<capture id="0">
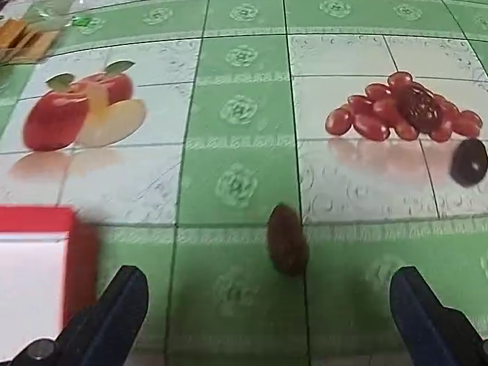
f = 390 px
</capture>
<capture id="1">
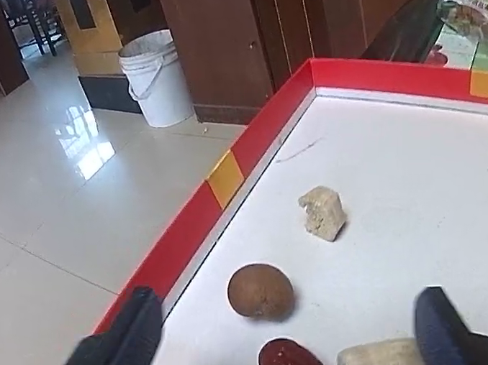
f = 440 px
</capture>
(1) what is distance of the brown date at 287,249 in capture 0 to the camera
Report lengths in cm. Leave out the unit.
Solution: 16.3
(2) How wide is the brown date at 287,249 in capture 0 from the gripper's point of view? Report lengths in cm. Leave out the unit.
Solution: 1.7
